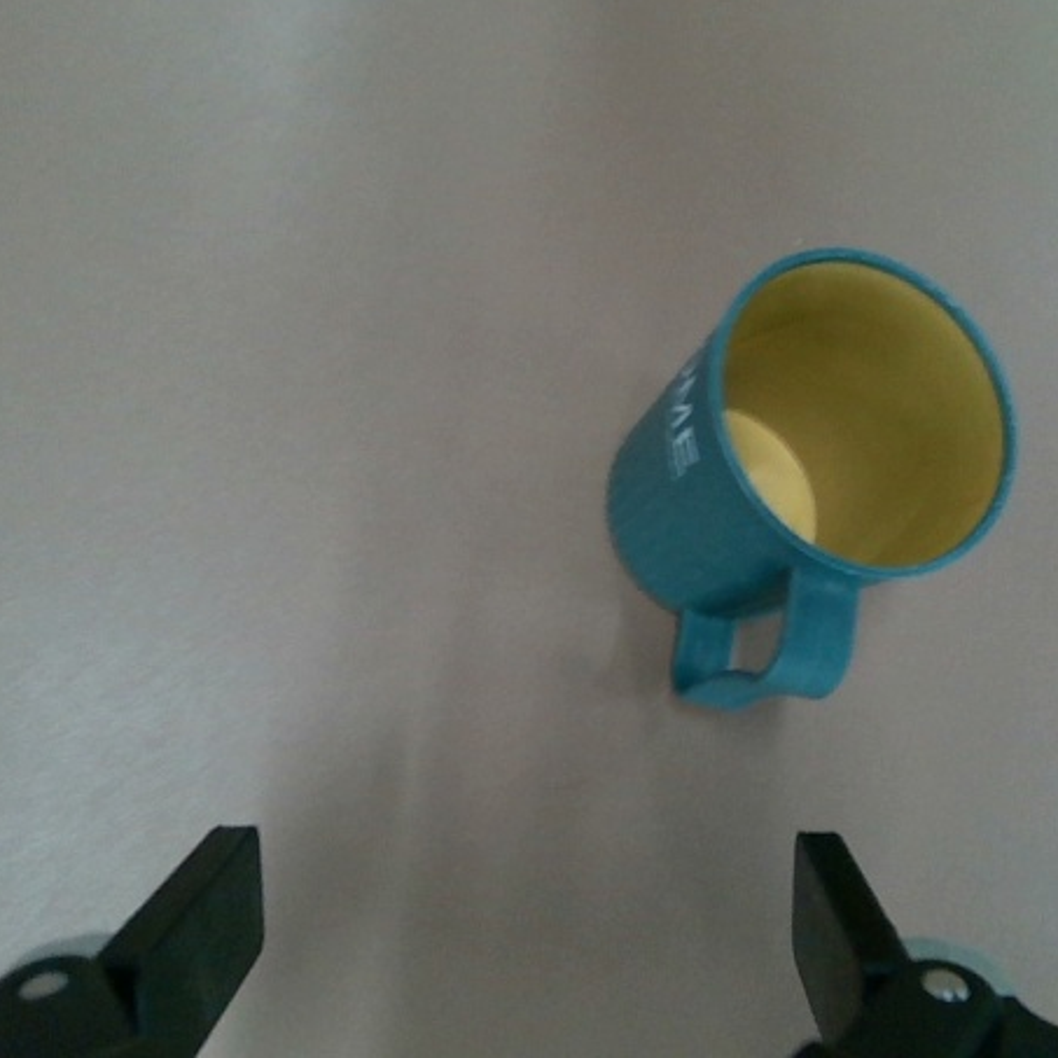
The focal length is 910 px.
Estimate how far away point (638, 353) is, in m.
0.303
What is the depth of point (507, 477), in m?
0.279
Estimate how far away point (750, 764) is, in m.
0.274
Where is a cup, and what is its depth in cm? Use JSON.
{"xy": [823, 456], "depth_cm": 27.6}
